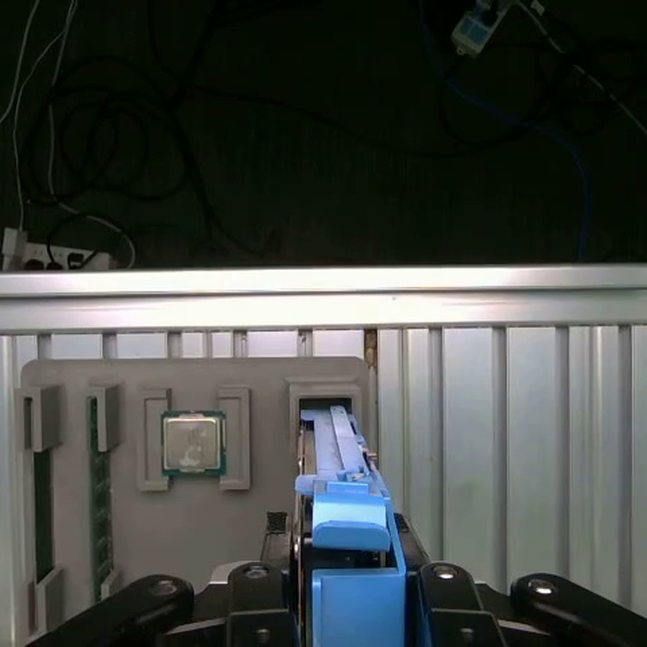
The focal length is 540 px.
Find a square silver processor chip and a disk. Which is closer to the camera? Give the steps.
Square silver processor chip: pixel (192, 442), depth ≈ 30.4 cm
Disk: pixel (340, 452), depth ≈ 18.5 cm
Depths: 18.5 < 30.4
Closer to the camera: disk
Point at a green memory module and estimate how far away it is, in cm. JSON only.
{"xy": [99, 504], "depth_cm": 29.9}
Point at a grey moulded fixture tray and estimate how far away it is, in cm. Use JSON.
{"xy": [266, 380], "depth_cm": 31.7}
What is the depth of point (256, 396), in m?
0.316
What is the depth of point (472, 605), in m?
0.099
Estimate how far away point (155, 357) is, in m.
0.318
